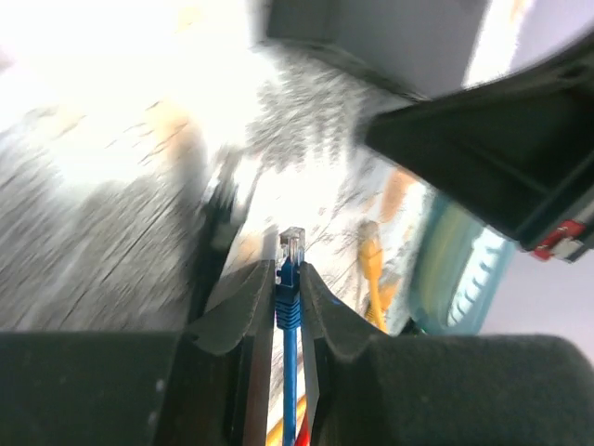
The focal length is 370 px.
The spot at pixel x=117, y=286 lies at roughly 9.6 cm from the camera.
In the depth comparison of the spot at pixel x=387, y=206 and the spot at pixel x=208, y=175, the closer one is the spot at pixel x=208, y=175.
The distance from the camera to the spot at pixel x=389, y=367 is 3.2 cm.
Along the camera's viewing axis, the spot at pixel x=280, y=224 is 15.1 cm out.
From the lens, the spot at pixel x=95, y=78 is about 7.5 cm away.
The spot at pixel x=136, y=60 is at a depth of 8.1 cm.
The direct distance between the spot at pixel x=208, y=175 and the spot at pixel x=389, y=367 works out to 8.9 cm.
